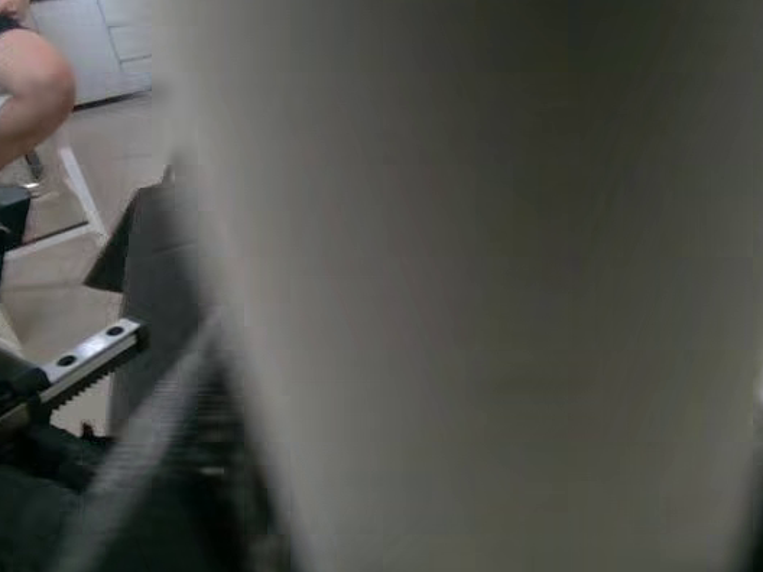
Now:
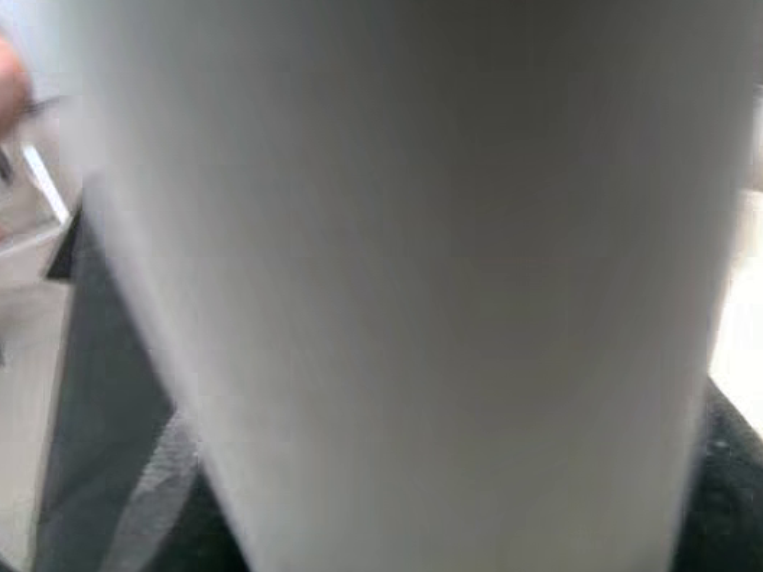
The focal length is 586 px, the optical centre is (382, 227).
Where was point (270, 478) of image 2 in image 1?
out of view
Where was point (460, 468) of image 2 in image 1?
out of view
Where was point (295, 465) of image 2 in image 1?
out of view
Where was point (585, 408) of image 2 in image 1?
out of view
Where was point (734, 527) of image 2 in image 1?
on the gripper
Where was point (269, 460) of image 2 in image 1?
out of view
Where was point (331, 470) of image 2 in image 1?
out of view
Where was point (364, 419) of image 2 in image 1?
out of view
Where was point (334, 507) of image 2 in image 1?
out of view
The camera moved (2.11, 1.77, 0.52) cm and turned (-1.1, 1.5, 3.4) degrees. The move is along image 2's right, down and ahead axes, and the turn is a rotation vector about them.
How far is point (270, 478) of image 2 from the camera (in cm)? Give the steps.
Same point in image 1: out of view, so can't triangulate
Depth by eye ~ 6.3 cm
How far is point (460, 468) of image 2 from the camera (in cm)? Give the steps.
Same point in image 1: out of view, so can't triangulate
Depth by eye ~ 5.7 cm
